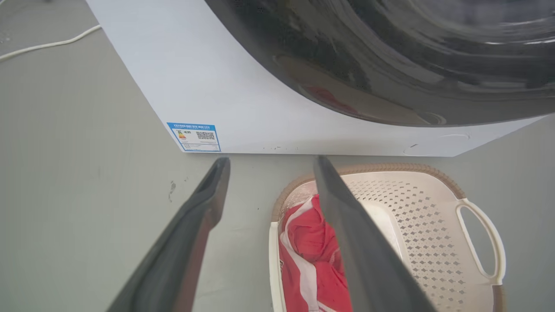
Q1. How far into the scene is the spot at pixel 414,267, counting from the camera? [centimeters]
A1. Roughly 38.2cm from the viewpoint.

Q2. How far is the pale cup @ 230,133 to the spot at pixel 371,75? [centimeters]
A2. I don't see a pale cup.

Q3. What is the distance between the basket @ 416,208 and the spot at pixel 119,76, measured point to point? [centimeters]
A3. Just about 74.4cm.

